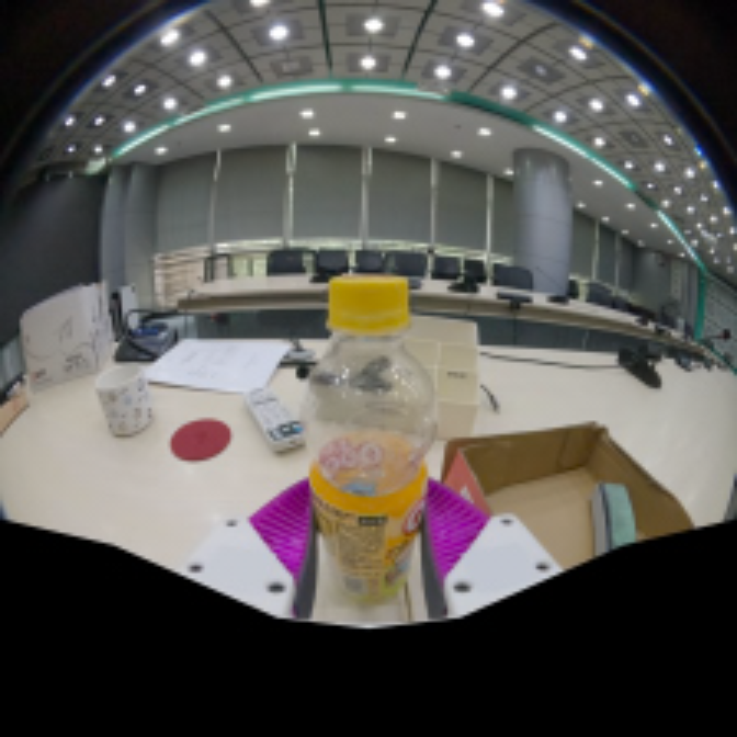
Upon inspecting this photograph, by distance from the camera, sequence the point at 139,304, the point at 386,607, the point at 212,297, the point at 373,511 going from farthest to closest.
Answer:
the point at 139,304
the point at 212,297
the point at 386,607
the point at 373,511

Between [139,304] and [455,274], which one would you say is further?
[455,274]

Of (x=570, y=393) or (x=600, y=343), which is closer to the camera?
(x=570, y=393)

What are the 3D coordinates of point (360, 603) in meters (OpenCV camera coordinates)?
(-0.006, 0.174, 0.156)

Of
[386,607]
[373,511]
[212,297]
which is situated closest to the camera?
[373,511]

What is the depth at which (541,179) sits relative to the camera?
298.7cm

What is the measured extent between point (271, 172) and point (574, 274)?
7.73 meters

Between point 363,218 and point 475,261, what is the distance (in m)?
2.47

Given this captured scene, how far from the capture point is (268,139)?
3.48 meters

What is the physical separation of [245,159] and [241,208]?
39.97 inches

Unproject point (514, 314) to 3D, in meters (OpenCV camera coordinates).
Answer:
(0.977, -0.358, 1.728)

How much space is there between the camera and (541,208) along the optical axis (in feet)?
10.41

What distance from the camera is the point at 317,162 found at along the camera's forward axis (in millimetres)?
4168

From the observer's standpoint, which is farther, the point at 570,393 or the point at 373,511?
the point at 570,393

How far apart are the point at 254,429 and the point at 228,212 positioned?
208.02 inches

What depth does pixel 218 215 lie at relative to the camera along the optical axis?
13.430 ft

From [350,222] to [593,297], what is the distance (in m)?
4.22

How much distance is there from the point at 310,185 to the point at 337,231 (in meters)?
1.03

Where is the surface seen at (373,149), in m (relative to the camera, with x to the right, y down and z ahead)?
(0.086, -4.113, 4.265)

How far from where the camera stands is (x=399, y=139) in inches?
145.70

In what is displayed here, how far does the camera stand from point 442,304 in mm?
1676

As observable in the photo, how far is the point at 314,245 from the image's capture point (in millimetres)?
4807

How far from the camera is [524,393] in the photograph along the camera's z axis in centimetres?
48.1
